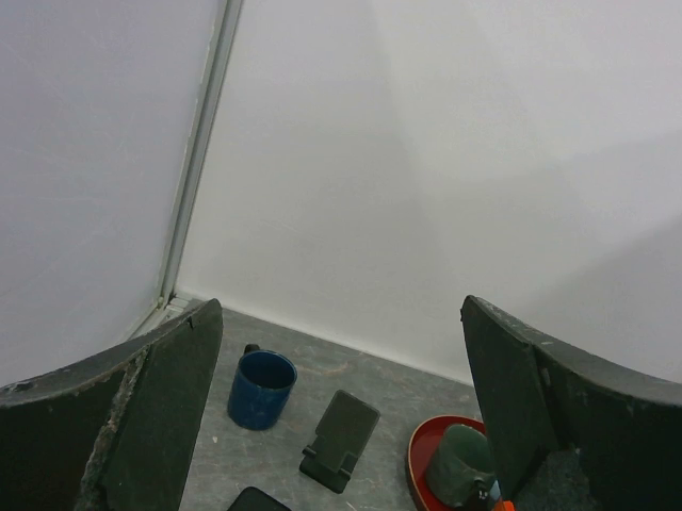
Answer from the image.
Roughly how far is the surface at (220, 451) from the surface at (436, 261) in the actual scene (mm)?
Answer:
535 mm.
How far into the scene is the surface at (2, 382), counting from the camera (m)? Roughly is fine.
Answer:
0.44 m.
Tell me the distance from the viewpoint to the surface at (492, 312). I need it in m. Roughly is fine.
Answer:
0.12 m.
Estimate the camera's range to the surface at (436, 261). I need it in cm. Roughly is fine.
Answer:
87 cm.
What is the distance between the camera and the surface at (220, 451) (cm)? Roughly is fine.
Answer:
56 cm.
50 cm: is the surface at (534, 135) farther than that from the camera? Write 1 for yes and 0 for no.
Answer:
1
